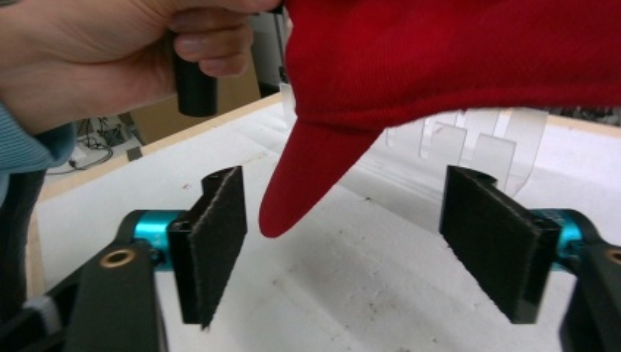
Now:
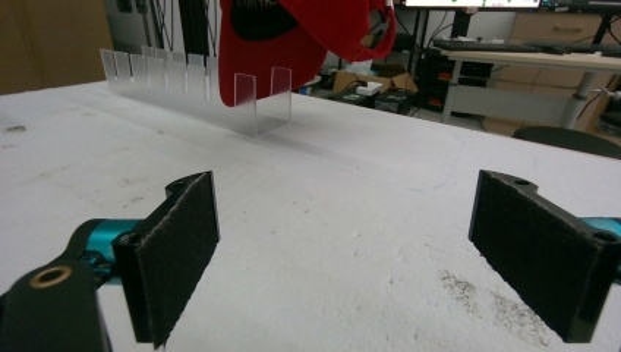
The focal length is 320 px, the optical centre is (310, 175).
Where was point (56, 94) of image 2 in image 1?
[237, 131]
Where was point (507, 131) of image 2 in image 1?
out of view
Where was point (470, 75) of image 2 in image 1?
out of view
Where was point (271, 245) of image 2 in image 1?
out of view
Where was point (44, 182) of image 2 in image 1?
[281, 299]
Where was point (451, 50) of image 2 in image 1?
out of view
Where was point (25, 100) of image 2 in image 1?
[215, 143]
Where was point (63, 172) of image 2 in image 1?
[293, 279]
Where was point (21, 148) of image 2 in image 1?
hidden
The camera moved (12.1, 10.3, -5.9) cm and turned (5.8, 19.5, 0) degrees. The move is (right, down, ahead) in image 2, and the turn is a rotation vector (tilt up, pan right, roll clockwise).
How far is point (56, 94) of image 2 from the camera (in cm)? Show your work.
Same point in image 1: (237, 131)
Lens distortion: small
Without the rotation = (237, 131) rotated by (-5.8, -19.5, 0) degrees = (109, 160)
Shift in y = 160 - 94 = 66 px
Pixels from centre = 160 - 175 = -15 px
Depth = (focal length * move down - pixels from centre * move ahead) / shift = (320 * 10.3 - (-15) * (-5.9)) / 66 = (3296 - 88.5) / 66 = 3207.5 / 66 = 48.6 cm
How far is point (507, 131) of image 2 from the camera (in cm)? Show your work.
Same point in image 1: out of view, so can't triangulate
Depth by eye: about 226.1 cm
